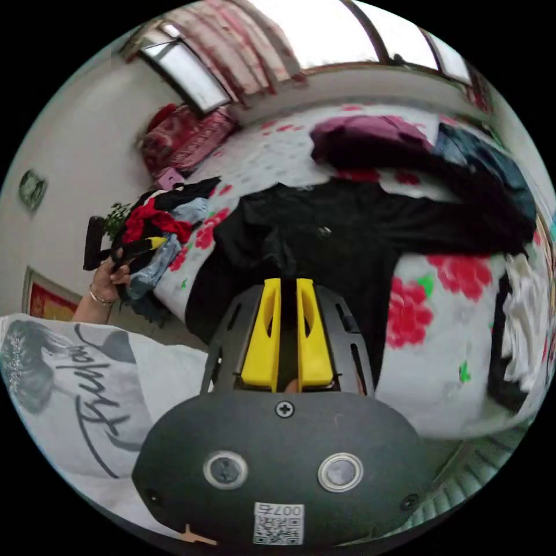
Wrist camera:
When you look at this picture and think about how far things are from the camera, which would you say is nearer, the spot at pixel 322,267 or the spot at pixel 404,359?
the spot at pixel 404,359
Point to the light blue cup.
not in the image
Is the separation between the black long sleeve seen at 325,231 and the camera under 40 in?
yes
